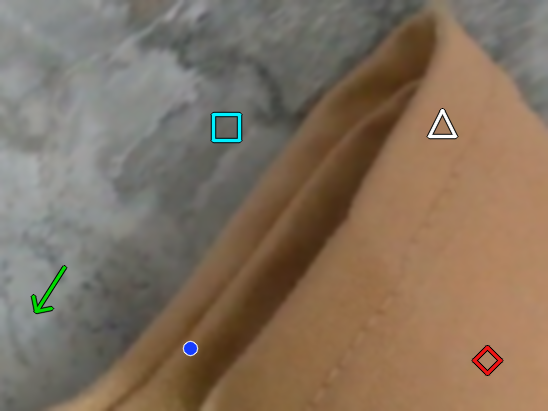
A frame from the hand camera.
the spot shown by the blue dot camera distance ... 11 cm
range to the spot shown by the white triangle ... 11 cm
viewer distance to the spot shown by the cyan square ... 12 cm
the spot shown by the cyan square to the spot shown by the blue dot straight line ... 3 cm
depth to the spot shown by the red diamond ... 12 cm
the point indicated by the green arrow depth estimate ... 12 cm
